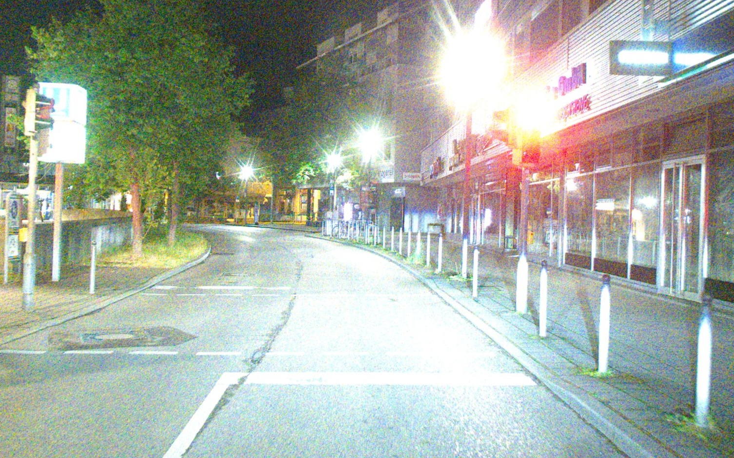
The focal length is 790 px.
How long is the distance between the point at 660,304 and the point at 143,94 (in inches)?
562

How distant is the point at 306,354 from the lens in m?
8.55

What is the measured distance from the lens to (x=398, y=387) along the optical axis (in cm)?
699

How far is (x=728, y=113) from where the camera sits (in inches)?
571

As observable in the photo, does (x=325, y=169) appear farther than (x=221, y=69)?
Yes

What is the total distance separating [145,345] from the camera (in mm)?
9151

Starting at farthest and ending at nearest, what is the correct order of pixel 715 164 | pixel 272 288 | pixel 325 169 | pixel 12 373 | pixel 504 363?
pixel 325 169 > pixel 272 288 > pixel 715 164 > pixel 504 363 > pixel 12 373

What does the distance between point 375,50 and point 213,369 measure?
53.7 m

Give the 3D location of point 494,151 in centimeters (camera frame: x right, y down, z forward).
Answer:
(398, -228, 2443)

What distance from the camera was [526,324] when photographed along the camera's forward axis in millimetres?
10624

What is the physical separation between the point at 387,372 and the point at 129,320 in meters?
5.11

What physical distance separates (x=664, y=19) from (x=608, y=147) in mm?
9324

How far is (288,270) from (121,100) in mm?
5817

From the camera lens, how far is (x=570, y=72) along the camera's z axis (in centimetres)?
1666

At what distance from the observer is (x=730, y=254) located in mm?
12737

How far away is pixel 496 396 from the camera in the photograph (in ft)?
22.0

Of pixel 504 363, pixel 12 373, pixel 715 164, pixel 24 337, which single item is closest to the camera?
pixel 12 373

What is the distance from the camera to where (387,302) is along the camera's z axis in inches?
535

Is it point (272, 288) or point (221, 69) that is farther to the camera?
point (221, 69)

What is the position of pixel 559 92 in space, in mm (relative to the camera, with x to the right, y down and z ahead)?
(4179, -2830, 17014)

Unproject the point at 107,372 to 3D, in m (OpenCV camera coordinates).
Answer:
(-2.48, 1.31, 7.58)

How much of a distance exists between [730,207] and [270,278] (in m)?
9.93

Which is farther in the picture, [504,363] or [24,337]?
[24,337]
